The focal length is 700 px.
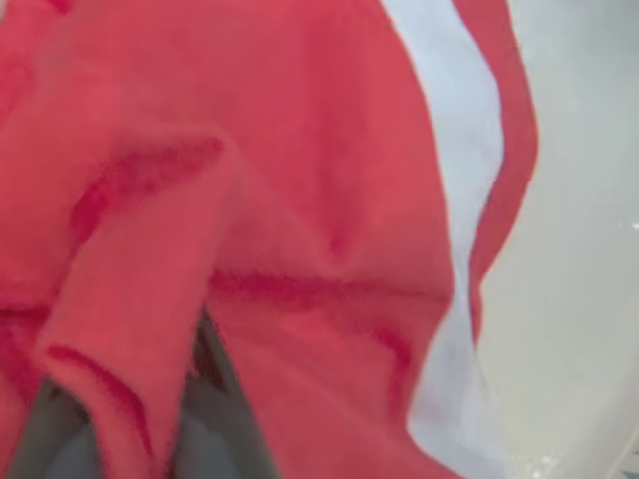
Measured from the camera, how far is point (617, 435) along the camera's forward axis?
0.21 m

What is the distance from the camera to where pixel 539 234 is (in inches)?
8.86

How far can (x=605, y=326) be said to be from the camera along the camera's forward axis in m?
0.22

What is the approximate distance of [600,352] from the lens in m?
0.22

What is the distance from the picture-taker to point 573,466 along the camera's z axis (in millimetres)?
213

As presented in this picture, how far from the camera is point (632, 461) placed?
0.658 feet
